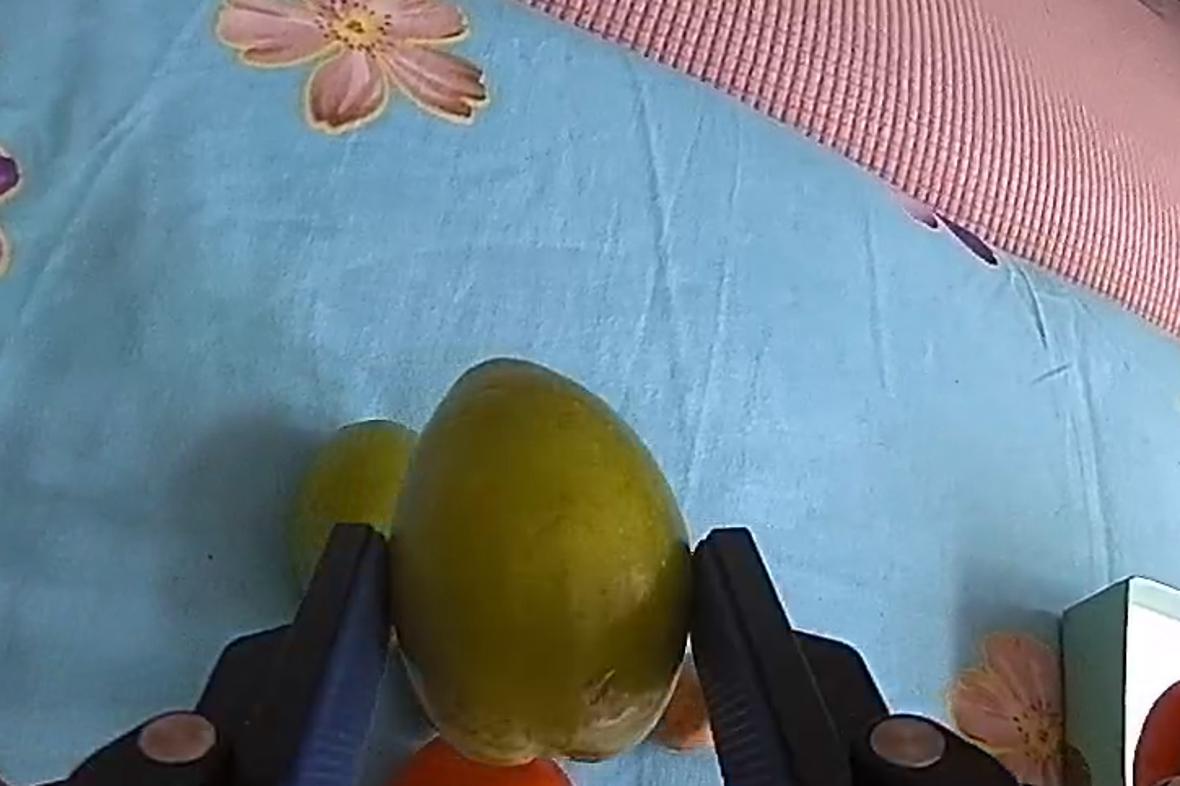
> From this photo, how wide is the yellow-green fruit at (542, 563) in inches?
1.4 in
